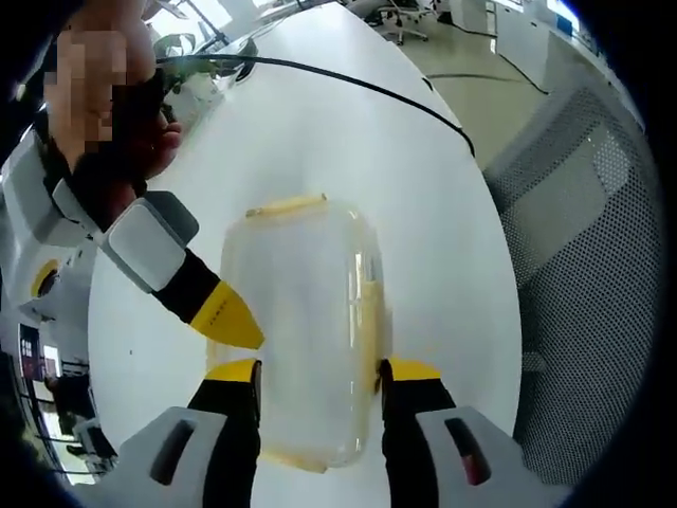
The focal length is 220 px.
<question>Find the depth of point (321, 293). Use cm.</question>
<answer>20.0</answer>
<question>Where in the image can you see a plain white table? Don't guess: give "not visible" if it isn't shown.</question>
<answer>(360, 138)</answer>
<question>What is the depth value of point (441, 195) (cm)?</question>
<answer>19.1</answer>
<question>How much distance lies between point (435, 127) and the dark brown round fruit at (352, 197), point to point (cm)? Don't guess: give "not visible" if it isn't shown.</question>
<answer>not visible</answer>
